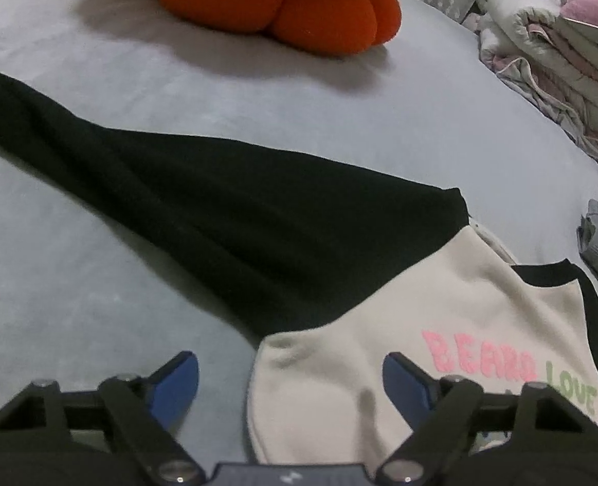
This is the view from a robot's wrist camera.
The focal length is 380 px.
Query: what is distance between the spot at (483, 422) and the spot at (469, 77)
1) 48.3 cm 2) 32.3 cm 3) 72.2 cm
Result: 3) 72.2 cm
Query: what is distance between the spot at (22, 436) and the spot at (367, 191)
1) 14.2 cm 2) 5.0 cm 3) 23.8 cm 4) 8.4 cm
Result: 3) 23.8 cm
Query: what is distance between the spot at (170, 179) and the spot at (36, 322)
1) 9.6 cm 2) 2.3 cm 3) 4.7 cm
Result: 1) 9.6 cm
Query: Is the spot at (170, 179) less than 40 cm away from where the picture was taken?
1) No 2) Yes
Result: 2) Yes
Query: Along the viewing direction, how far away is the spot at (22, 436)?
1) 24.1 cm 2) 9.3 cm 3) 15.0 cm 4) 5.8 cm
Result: 4) 5.8 cm
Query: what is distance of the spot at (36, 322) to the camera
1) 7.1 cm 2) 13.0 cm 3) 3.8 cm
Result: 2) 13.0 cm
